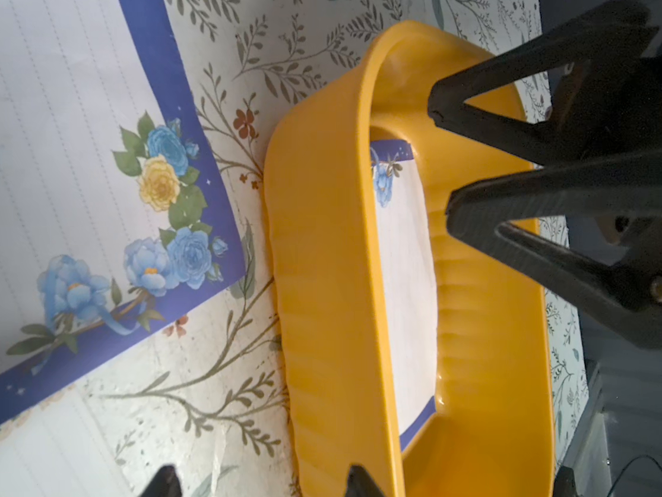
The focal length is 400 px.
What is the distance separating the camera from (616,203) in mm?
128

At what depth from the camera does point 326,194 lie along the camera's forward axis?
0.140 metres

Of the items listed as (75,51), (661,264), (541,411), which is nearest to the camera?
(75,51)

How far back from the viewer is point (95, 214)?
0.121m

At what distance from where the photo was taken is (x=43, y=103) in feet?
0.362

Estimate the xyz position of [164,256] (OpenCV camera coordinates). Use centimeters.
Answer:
(-6.2, 0.3, 14.1)

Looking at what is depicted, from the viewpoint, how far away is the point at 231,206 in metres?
0.167

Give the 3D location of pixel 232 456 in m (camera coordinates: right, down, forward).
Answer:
(-0.042, 0.082, 0.161)

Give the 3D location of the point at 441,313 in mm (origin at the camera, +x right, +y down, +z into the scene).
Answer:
(67, 39, 271)

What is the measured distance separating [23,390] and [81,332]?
22mm

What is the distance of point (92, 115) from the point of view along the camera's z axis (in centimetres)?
12.2

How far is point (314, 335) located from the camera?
0.155 meters

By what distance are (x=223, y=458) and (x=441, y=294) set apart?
16.7 cm

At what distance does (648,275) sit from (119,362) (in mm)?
175

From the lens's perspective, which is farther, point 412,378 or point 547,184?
point 412,378

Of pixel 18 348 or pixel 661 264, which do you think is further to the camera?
pixel 661 264

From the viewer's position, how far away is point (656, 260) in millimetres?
145

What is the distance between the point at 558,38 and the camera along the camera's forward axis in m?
0.182

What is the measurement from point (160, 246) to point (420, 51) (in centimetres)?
12.8

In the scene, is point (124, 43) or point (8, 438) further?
point (124, 43)

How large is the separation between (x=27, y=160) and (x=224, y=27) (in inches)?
3.86

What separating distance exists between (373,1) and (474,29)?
15.2cm

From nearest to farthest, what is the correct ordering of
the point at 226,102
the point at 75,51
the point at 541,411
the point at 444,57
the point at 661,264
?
1. the point at 75,51
2. the point at 661,264
3. the point at 226,102
4. the point at 444,57
5. the point at 541,411
